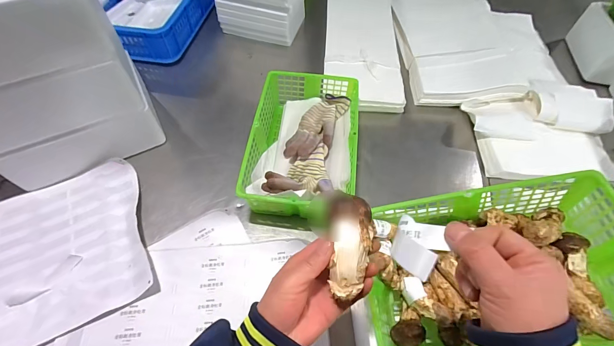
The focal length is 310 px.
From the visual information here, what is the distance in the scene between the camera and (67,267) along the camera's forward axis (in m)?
0.57

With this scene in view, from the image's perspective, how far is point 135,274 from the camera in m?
0.56

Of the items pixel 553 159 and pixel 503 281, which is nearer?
pixel 503 281

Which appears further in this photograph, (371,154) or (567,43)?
(567,43)

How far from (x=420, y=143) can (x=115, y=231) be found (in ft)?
2.31

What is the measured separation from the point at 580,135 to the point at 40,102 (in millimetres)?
1166

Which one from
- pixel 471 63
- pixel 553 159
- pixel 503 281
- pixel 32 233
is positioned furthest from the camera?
pixel 471 63

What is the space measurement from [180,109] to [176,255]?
408mm

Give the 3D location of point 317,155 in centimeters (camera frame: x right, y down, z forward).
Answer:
(2.3, -3.7, 64.7)

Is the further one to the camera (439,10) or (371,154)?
(439,10)

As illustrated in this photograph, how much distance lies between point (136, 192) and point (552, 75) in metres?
1.13

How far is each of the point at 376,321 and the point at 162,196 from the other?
1.640 feet

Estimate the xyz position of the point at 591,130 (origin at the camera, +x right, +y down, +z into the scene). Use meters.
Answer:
(0.668, -0.100, 0.719)

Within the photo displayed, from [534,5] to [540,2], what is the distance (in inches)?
0.89

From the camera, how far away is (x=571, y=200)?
0.46m

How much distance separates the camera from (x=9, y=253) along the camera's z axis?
59.5cm

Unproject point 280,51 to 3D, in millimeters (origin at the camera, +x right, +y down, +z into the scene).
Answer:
(-84, -393, 992)

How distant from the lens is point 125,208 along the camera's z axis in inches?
25.54

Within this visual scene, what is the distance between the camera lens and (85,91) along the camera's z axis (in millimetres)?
601

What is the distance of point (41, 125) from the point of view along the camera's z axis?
0.60 metres

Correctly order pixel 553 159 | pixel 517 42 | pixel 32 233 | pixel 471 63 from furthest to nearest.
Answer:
pixel 517 42
pixel 471 63
pixel 553 159
pixel 32 233

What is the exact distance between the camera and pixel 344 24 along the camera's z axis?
3.122 feet

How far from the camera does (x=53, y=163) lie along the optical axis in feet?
2.16
